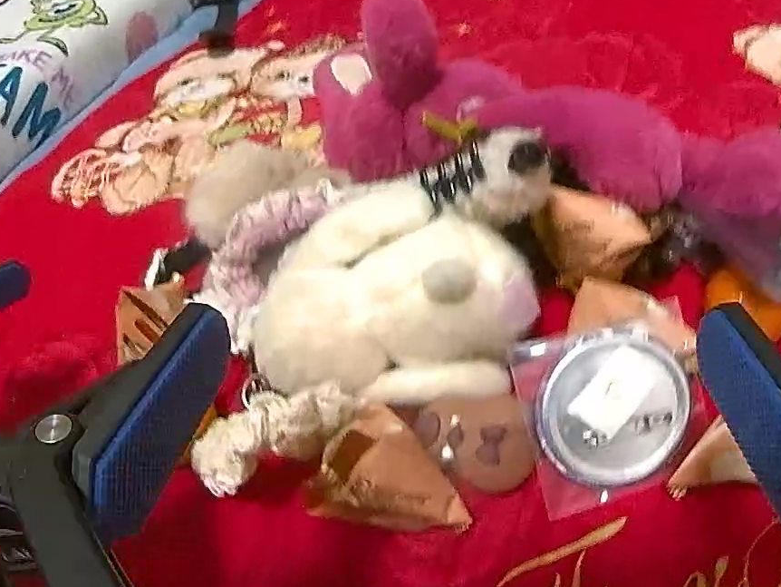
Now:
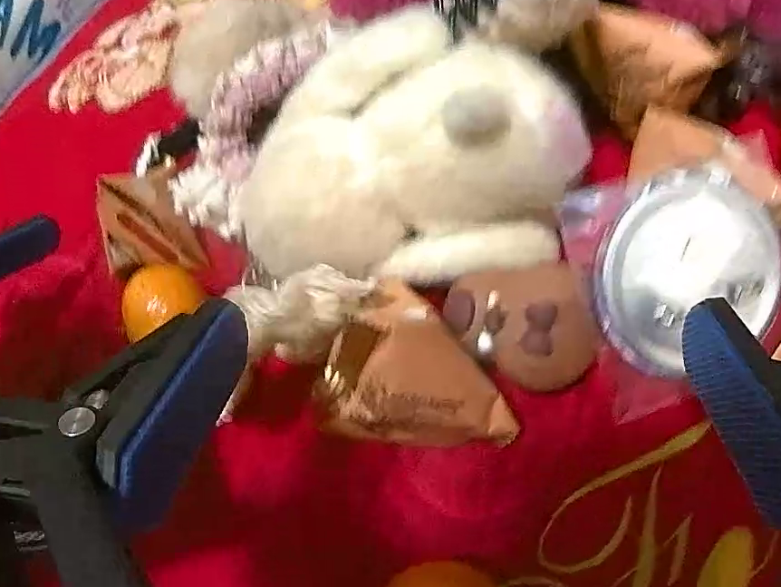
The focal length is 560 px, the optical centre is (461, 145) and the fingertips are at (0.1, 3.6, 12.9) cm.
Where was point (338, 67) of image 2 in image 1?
[338, 226]
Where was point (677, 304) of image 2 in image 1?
[601, 430]
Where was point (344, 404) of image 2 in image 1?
[336, 492]
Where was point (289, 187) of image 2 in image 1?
[296, 321]
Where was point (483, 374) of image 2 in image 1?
[445, 477]
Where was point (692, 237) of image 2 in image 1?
[614, 380]
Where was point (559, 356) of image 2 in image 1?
[506, 465]
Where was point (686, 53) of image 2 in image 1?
[623, 231]
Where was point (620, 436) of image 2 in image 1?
[553, 529]
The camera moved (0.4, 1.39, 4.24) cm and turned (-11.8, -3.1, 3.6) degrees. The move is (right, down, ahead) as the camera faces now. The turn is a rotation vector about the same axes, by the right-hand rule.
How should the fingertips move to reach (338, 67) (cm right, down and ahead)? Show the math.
Match in image 1: (338, 226)
Lens distortion: too large to triangulate
Depth by eye: about 16.8 cm
Right of the camera = (x - centre x) * depth / focal length = (338 - 461) * 16.8 / 560 = -3.7 cm
Down from the camera = (y - centre y) * depth / focal length = (67 - 145) * 16.8 / 560 = -2.3 cm
From the fingertips = (right, down, depth) - fingertips = (-3.7, -2.3, 16.8) - (0.1, 3.6, 12.9) = (-3.8, -5.9, 3.9) cm
If I closed now, would that point be between the fingertips? no
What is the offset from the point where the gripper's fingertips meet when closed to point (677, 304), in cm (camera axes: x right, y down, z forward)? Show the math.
Match in image 1: (601, 430)
Lens distortion: too large to triangulate
Depth by eye: about 13.2 cm
Right of the camera: about 5.5 cm
Down from the camera: about 4.1 cm
From the fingertips = (right, down, depth) - fingertips = (5.5, 4.1, 13.2) - (0.1, 3.6, 12.9) = (5.4, 0.5, 0.3) cm
If I closed now, would that point be between the fingertips? no
